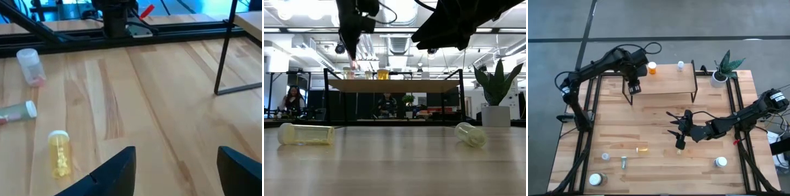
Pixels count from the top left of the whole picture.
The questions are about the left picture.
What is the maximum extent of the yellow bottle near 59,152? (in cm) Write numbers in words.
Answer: Six centimetres
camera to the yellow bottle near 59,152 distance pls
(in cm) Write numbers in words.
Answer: Thirty centimetres
